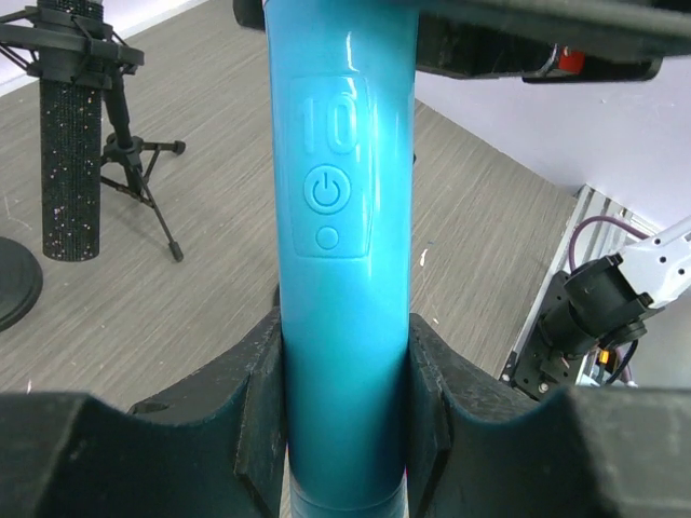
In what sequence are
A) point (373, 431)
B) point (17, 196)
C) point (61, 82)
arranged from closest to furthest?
1. point (373, 431)
2. point (61, 82)
3. point (17, 196)

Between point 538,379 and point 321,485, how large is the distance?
485 mm

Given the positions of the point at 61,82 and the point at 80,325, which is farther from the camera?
the point at 80,325

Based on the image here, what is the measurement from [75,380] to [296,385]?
1.334 feet

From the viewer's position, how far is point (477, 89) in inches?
29.09

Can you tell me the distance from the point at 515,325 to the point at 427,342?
1.686 ft

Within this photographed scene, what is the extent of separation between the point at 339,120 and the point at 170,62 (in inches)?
27.59

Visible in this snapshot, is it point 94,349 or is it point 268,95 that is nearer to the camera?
point 94,349

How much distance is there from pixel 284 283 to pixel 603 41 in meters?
0.079

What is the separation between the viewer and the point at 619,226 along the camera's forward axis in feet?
2.346

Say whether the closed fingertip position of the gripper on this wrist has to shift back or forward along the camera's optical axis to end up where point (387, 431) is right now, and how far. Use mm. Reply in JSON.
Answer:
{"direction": "back", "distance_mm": 35}

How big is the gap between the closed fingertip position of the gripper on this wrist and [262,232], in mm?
434

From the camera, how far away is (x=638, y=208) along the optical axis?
2.432 feet

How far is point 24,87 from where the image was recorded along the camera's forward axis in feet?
1.977

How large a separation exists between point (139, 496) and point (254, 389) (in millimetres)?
39

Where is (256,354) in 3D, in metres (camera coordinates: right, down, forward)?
(-0.019, 0.021, 0.101)

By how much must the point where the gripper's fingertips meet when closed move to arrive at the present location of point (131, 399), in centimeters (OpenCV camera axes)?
(-19.9, 11.2, 28.4)

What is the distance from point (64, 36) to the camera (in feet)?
0.950

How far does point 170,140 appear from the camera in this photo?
61.2 cm

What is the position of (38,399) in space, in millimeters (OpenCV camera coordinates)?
(-22, 10, 34)

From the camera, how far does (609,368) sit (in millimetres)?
572

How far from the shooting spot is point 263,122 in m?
0.671

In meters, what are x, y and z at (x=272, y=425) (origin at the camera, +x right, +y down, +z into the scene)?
(-0.016, 0.037, 0.103)

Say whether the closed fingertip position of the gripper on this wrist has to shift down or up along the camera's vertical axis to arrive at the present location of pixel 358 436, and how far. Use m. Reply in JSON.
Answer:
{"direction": "down", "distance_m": 0.024}

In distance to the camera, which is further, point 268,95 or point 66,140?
point 268,95

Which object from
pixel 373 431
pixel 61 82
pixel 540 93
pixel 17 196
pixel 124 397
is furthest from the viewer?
pixel 540 93

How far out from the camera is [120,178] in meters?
0.564
